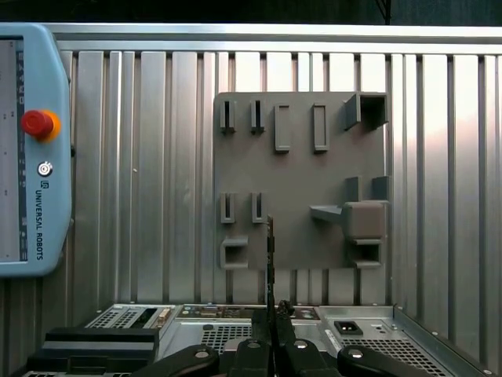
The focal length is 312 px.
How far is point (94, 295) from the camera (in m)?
0.383
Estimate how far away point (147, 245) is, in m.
0.384
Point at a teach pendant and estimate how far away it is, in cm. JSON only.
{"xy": [31, 157], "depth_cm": 35.2}
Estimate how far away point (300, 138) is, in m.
0.380
